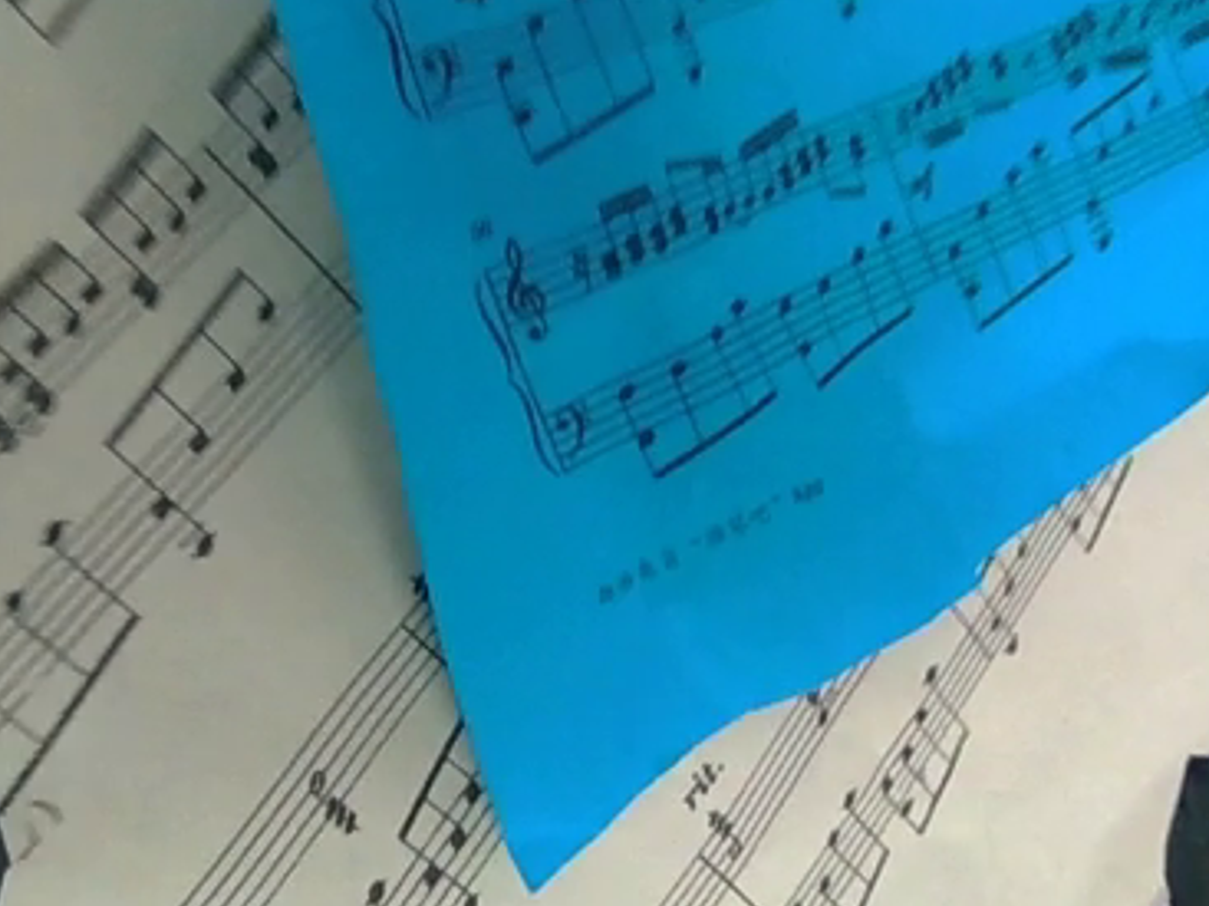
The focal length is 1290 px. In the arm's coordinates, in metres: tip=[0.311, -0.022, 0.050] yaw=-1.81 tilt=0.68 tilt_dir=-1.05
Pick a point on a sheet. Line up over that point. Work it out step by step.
Sheet: pixel (871, 24)
Going straight down, the gripper lands at: (389, 718)
Error right in the image ≈ 0.061 m
Error up in the image ≈ 0.076 m
Image right, in the arm's axes = (cos(yaw), sin(yaw)) = (cos(-1.81), sin(-1.81)) = (-0.237, -0.972)
Image up, in the arm's axes = (-sin(yaw), cos(yaw)) = (0.972, -0.237)
Move = error right × image right + error up × image up = 0.061 × (-0.237, -0.972) + 0.076 × (0.972, -0.237) = (0.059, -0.077) m
Target = tip + move = (0.311, -0.022) + (0.059, -0.077) = (0.370, -0.099) m
Length of the move = √(0.059² + (-0.077)²) = 0.097 m
Already lined up (within 0.02 m)? 0.097 ≥ 0.02, so no
